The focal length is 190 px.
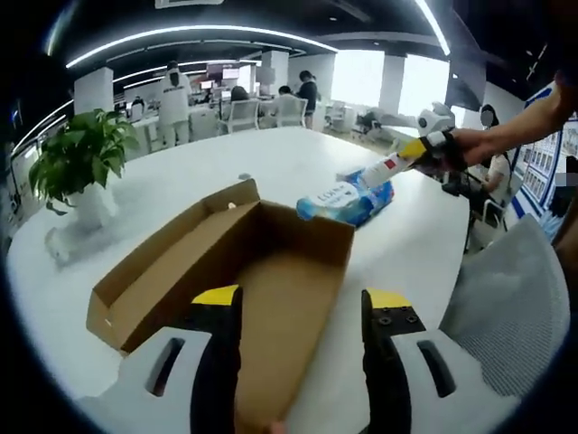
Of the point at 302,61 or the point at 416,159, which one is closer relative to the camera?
the point at 416,159

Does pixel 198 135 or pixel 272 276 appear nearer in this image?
pixel 272 276

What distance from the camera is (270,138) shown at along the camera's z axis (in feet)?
3.107

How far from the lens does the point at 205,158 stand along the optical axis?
2.228ft

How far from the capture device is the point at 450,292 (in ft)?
0.821

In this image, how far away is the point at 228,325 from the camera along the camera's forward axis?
6.8 centimetres

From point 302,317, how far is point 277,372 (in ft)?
0.280

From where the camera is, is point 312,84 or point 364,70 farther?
point 364,70

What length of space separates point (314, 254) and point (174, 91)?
2.756 m

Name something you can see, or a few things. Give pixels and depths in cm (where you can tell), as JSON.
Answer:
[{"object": "brown cardboard shoe box", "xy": [226, 262], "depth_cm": 24.5}, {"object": "blue wipes pack", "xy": [345, 201], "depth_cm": 35.6}, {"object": "grey mesh chair", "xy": [506, 298]}, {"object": "white bottle", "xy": [386, 168], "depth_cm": 25.5}, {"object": "white table", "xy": [415, 244], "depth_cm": 36.0}, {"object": "potted plant", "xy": [77, 163]}]

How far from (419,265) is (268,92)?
4.238 meters

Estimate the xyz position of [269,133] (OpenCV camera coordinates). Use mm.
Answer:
(-161, -448, 1056)

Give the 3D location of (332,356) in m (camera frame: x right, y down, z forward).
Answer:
(0.045, 0.183, 0.184)

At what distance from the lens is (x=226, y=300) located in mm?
88

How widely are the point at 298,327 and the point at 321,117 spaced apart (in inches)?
185.57

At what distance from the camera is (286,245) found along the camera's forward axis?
0.322 meters

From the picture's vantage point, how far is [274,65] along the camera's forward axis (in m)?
5.015

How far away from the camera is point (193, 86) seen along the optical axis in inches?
171.11
